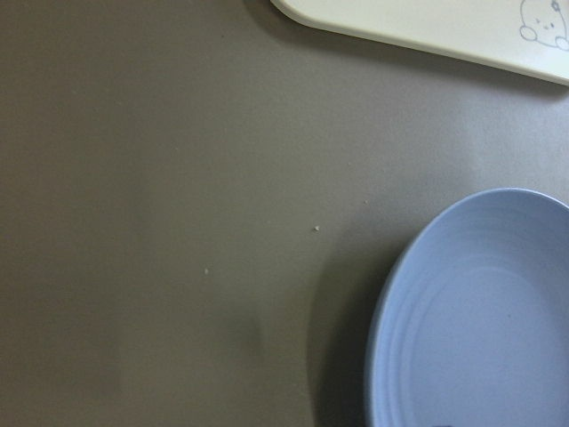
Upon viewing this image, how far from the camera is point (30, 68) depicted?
0.599ft

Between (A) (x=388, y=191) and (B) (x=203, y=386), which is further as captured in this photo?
(A) (x=388, y=191)

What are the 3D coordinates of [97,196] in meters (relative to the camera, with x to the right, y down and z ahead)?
(-0.084, -0.009, 0.185)

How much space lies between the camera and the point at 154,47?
20.6 cm

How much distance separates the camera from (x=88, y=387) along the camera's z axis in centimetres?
17.2

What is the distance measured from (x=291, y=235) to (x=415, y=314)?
0.084 metres

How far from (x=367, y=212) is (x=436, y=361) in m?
0.094

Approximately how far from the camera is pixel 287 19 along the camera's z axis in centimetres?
23.9

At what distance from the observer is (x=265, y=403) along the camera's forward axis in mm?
199

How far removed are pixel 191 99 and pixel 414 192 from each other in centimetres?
14.2

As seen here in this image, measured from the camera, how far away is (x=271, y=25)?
0.768 feet

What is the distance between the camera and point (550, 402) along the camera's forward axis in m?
0.267

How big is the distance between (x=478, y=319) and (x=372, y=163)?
117 millimetres

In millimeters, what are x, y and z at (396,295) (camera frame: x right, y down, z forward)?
(58, 41, 215)

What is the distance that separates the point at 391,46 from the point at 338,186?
4.14 inches

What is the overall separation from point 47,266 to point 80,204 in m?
0.029

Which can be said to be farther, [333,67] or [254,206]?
[333,67]

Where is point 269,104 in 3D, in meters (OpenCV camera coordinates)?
(-0.008, -0.061, 0.226)

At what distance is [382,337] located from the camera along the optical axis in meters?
0.213

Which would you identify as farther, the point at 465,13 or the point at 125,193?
the point at 465,13

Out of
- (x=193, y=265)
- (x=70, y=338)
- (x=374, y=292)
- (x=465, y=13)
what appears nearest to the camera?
(x=70, y=338)

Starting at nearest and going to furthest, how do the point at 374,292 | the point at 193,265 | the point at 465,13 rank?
the point at 193,265
the point at 374,292
the point at 465,13

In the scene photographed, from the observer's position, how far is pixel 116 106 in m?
0.195
